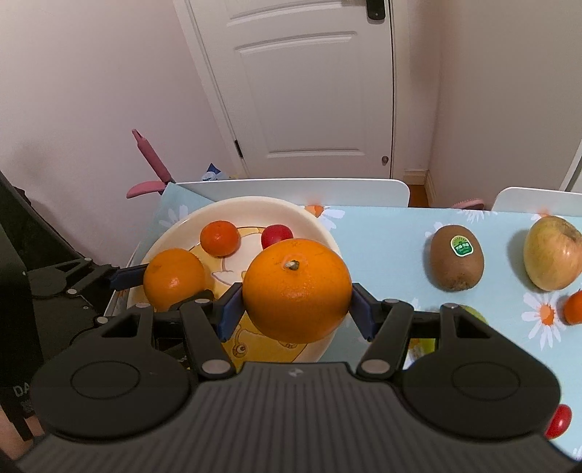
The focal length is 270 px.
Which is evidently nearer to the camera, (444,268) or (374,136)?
(444,268)

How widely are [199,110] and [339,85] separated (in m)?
0.618

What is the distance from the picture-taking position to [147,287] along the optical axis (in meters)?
0.195

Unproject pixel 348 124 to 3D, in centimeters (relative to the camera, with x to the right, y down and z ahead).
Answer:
(24.3, -44.4, 114.5)

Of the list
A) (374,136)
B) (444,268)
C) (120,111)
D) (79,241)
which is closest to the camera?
(444,268)

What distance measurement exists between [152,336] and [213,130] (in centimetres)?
130.0

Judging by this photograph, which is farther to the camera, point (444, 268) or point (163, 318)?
point (444, 268)

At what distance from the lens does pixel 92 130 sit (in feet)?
1.889

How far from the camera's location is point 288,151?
4.370 feet

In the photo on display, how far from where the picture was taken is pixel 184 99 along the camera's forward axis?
980 millimetres

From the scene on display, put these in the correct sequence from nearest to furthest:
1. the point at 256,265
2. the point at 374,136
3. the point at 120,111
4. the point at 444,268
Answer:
the point at 256,265 → the point at 444,268 → the point at 120,111 → the point at 374,136

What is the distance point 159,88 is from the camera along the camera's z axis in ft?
2.703

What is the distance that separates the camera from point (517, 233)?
0.735 ft

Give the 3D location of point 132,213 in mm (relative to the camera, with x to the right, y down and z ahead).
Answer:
(-526, -31, 771)

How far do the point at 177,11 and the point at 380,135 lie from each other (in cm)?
106.7

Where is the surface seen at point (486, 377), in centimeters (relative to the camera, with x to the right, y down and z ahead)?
(4.5, 3.6, 4.4)

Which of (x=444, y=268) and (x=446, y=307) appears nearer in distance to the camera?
(x=446, y=307)

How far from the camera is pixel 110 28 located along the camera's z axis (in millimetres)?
525

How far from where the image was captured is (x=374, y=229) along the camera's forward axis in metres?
0.267

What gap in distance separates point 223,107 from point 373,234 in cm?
114.6

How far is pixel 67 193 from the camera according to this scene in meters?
0.518

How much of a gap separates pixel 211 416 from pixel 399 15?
3.643 feet

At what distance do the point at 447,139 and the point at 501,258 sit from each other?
85.8 centimetres
